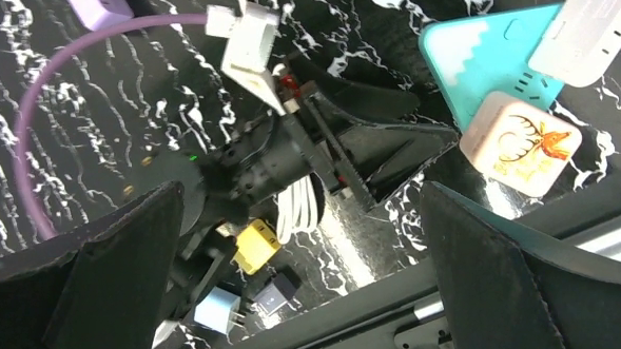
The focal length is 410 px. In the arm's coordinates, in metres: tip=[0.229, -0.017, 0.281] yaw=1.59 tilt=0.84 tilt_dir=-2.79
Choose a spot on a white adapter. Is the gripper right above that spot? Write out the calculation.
White adapter: pixel (249, 47)
Spot straight below the gripper: (376, 143)
Offset right in the image ≈ -0.079 m
Offset up in the image ≈ 0.066 m
Image right, in the arm's axes = (cos(yaw), sin(yaw)) = (cos(1.59), sin(1.59)) = (-0.019, 1.000)
Image up, in the arm's axes = (-sin(yaw), cos(yaw)) = (-1.000, -0.019)
Move = offset right × image right + offset up × image up = -0.079 × (-0.019, 1.000) + 0.066 × (-1.000, -0.019) = (-0.064, -0.080) m
New position = tip + move = (0.229, -0.017) + (-0.064, -0.080) = (0.165, -0.097) m
Length of the move = √((-0.064)² + (-0.080)²) = 0.102 m
Lined up (within 0.02 m)? 0.102 ≥ 0.02, so no
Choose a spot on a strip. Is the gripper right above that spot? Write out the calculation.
Strip: pixel (480, 52)
Spot straight below the gripper: (376, 143)
Offset right in the image ≈ 0.070 m
Offset up in the image ≈ 0.068 m
Image right, in the arm's axes = (cos(yaw), sin(yaw)) = (cos(1.59), sin(1.59)) = (-0.019, 1.000)
Image up, in the arm's axes = (-sin(yaw), cos(yaw)) = (-1.000, -0.019)
Move = offset right × image right + offset up × image up = 0.070 × (-0.019, 1.000) + 0.068 × (-1.000, -0.019) = (-0.069, 0.069) m
New position = tip + move = (0.229, -0.017) + (-0.069, 0.069) = (0.160, 0.052) m
Length of the move = √((-0.069)² + 0.069²) = 0.098 m
Lined up (within 0.02 m)? 0.098 ≥ 0.02, so no
